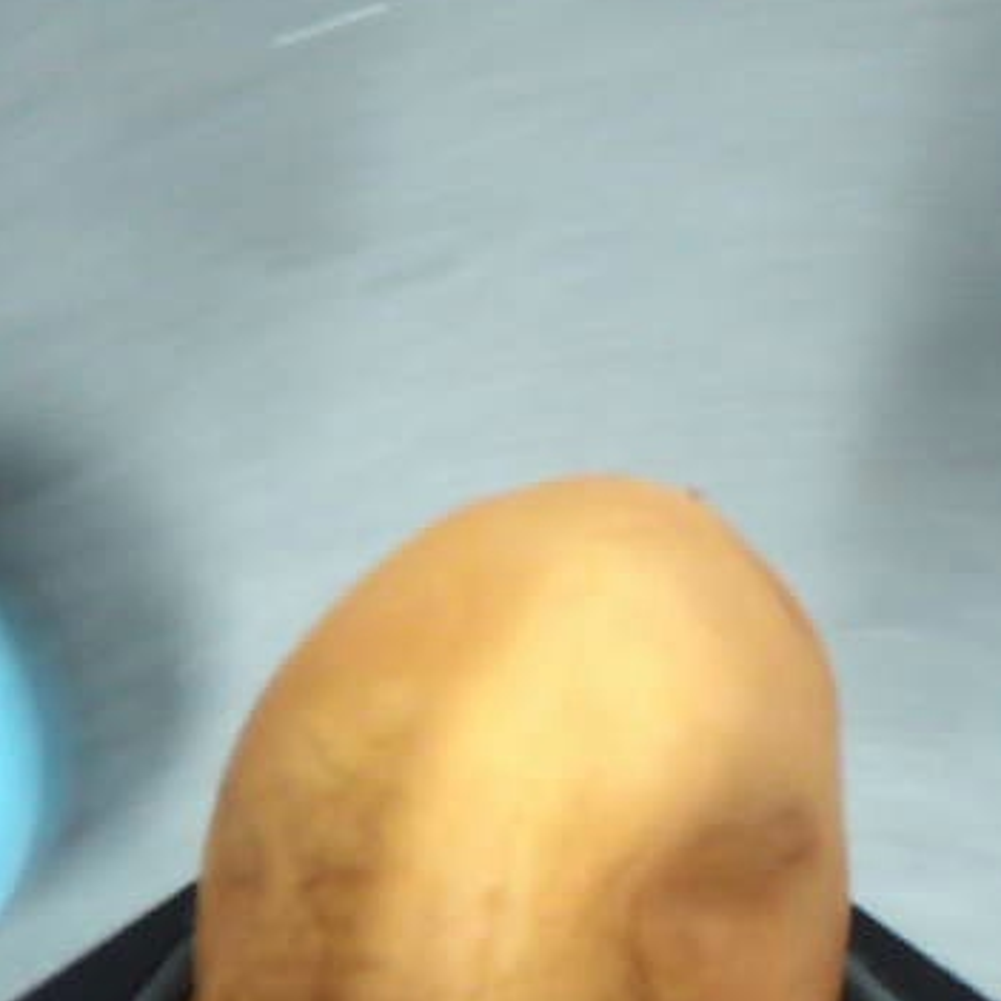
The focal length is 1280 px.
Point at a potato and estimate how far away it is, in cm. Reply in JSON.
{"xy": [523, 933], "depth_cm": 8.8}
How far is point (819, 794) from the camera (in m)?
0.10
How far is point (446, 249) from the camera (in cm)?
31.0
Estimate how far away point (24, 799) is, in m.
0.29
